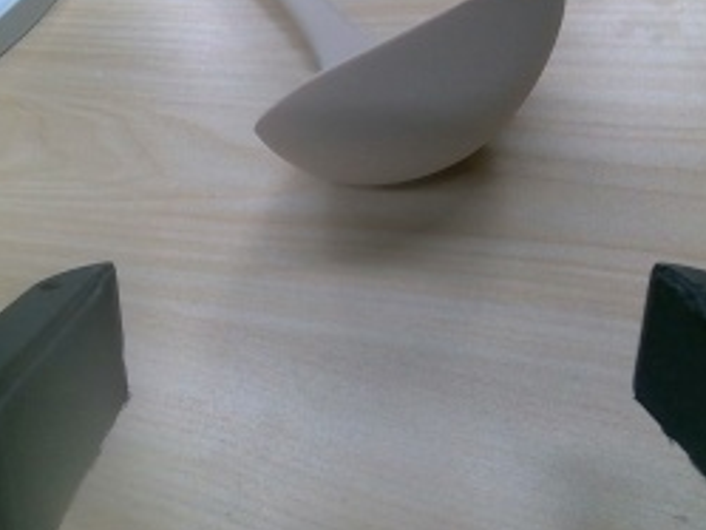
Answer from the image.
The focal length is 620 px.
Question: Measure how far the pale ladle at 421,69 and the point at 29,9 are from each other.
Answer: About 215 millimetres.

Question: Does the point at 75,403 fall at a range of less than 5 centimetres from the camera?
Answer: No.

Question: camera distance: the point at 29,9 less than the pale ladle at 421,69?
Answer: No.

